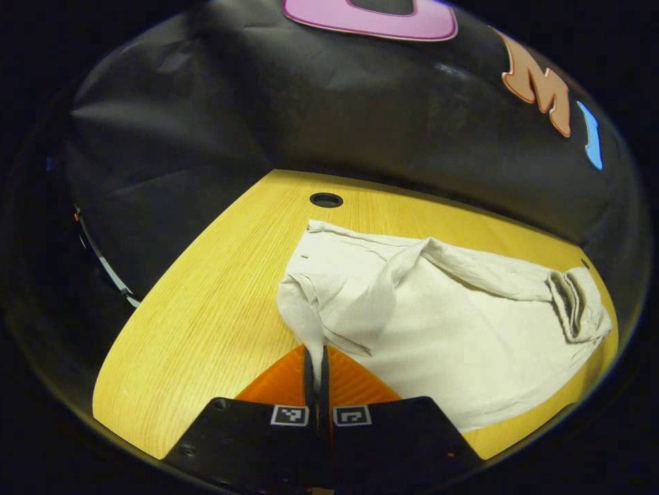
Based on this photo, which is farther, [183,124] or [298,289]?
[183,124]

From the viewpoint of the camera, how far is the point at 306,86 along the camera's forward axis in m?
0.238

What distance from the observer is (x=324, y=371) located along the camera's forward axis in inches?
3.93

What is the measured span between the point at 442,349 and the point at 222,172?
1.442ft

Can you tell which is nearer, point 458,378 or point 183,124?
point 458,378

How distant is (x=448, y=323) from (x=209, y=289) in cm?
20.8

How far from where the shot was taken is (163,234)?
0.376m

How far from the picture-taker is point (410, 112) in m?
0.262

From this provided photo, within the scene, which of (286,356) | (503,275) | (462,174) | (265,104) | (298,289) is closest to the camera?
(286,356)

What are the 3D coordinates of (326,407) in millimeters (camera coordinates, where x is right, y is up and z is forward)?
(0, -76, 69)

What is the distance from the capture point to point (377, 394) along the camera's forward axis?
0.078 metres

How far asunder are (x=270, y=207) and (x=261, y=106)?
0.196 metres

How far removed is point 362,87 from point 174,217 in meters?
0.439

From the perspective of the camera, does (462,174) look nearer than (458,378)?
No

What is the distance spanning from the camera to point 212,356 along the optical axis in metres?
0.117

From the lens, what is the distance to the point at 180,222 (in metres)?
0.385

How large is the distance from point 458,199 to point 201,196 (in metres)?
0.524

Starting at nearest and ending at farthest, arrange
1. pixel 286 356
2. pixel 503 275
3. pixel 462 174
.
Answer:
pixel 286 356, pixel 503 275, pixel 462 174

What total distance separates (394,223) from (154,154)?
43.2cm

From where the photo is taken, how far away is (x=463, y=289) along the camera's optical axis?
7.63 inches

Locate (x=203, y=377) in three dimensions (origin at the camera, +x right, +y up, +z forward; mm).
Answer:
(-82, -97, 103)

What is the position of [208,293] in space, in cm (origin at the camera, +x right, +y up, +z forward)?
(-10.2, -4.3, 16.1)

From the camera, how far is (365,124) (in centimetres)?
29.3
